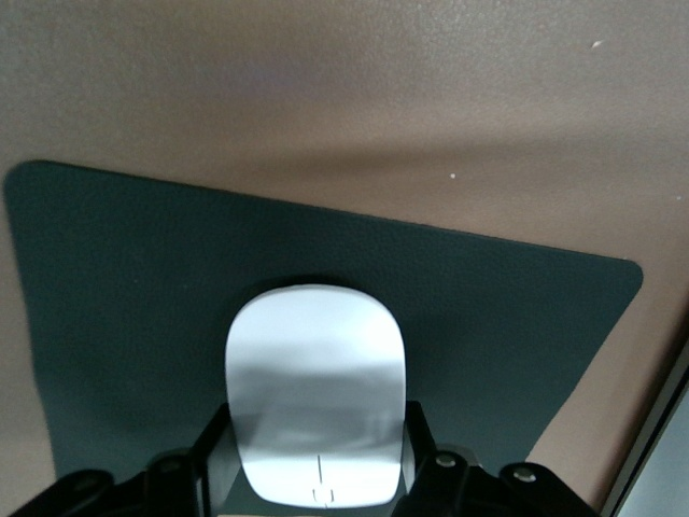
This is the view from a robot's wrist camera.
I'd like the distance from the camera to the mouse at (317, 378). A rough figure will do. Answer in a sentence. The estimated depth of the mouse at (317, 378) from the camera is 5in.
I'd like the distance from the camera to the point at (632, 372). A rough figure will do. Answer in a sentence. The estimated depth of the point at (632, 372) from the camera is 7in.
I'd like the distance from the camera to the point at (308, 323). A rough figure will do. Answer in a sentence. The estimated depth of the point at (308, 323) from the camera is 5in.
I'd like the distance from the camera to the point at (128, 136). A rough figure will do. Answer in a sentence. The estimated depth of the point at (128, 136) from the camera is 4in.
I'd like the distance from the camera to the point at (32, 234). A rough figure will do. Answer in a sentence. The estimated depth of the point at (32, 234) from the camera is 5in.
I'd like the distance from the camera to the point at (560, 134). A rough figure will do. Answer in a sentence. The estimated depth of the point at (560, 134) from the camera is 5in.
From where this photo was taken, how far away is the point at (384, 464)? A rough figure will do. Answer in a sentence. Measured from the camera, the point at (384, 464) is 6in away.
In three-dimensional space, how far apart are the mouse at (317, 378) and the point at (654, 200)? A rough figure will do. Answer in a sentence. The distance from the mouse at (317, 378) to the point at (654, 200) is 5in.
